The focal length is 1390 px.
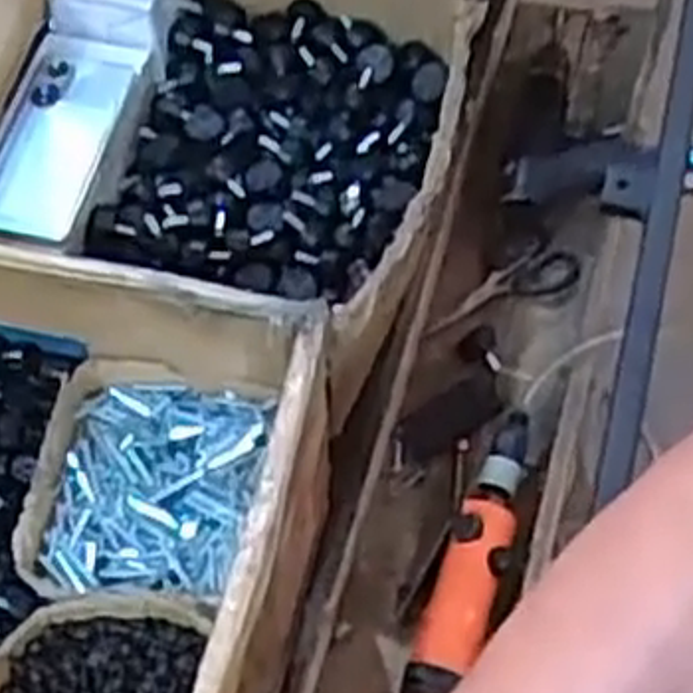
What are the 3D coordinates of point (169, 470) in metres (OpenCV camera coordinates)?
(-0.109, 0.076, 0.847)

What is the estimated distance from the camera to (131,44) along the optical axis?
1.016 m

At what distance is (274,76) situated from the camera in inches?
41.11

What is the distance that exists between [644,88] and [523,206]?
13.9cm

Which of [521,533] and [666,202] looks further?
[521,533]

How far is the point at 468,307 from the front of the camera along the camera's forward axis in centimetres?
102.0

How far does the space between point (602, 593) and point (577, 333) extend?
1.744ft

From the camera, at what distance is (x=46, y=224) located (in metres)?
0.969

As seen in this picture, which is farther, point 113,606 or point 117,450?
point 117,450

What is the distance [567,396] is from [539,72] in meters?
0.306

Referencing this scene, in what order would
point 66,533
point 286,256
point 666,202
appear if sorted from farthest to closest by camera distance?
point 286,256
point 66,533
point 666,202

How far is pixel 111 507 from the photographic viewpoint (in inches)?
32.91

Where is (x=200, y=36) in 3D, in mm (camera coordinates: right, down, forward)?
(-109, -232, 1053)

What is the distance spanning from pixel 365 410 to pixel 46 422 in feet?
0.676

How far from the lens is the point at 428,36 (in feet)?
3.358

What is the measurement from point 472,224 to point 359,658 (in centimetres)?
34.0

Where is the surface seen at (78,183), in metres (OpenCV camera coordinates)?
(-0.193, -0.118, 1.001)

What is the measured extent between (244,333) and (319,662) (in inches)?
8.32

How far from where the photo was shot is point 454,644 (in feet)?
2.856

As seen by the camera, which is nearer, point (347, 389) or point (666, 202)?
point (666, 202)

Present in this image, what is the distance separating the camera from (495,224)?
1045 mm

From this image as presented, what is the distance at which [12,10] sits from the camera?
1.040 m

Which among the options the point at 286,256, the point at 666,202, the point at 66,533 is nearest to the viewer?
the point at 666,202
